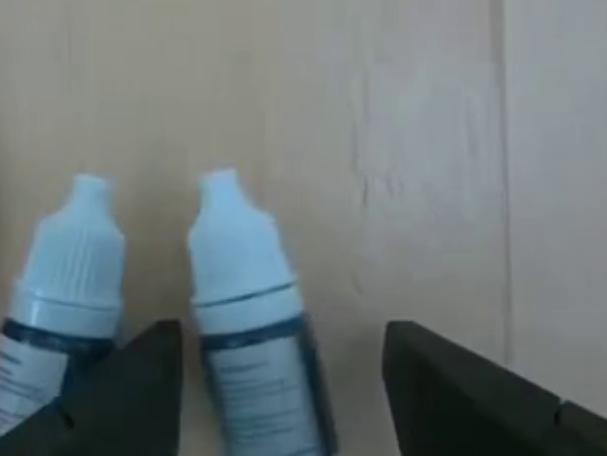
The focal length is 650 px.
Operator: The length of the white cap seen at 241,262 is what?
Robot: 0.021 meters
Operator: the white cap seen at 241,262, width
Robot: 0.014 meters
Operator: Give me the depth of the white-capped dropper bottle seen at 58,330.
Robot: 0.098 meters
